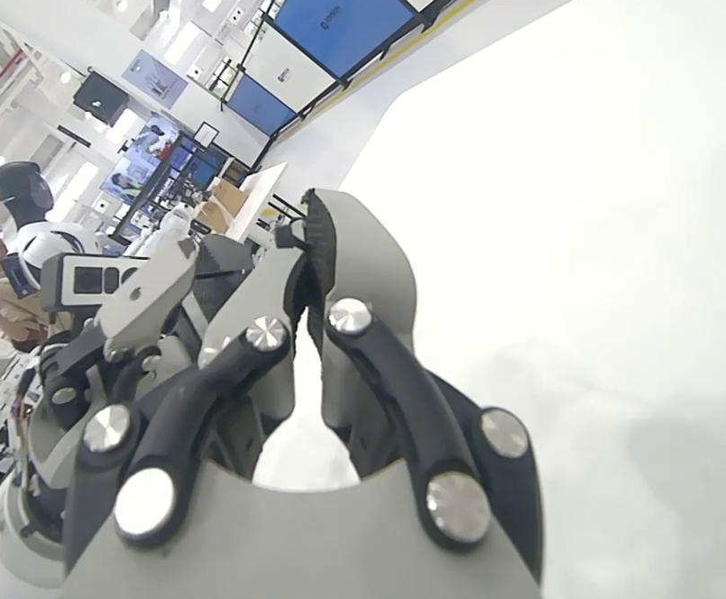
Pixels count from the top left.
more remote of the point at x=87, y=460 and the point at x=480, y=62 ... the point at x=480, y=62
camera range to the point at x=718, y=448 ... 18.0 centimeters
the point at x=500, y=320 depth value ... 28.5 centimeters
farther target (the point at x=404, y=393, the point at x=620, y=386) ... the point at x=620, y=386
